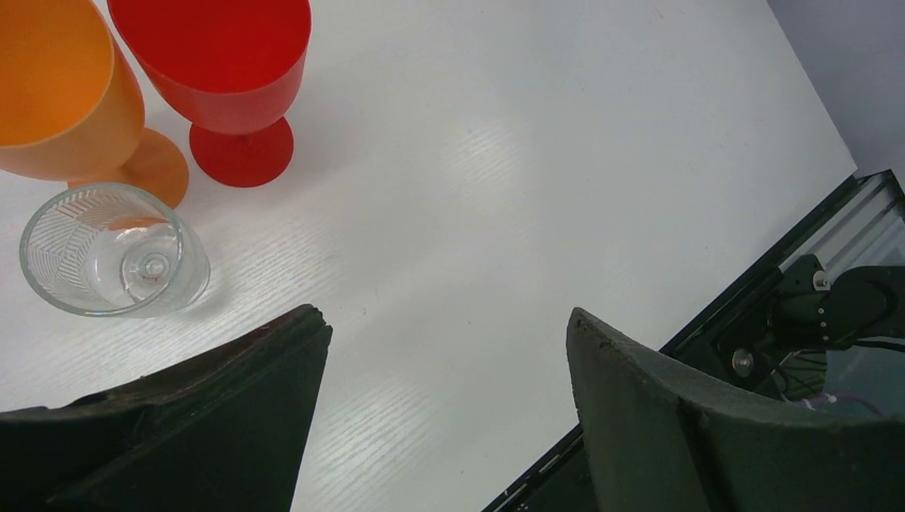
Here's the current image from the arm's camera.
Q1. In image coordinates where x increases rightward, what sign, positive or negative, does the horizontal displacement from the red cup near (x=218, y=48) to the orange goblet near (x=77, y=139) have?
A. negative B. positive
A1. A

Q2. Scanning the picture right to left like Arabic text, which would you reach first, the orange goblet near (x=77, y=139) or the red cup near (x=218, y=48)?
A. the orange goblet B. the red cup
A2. B

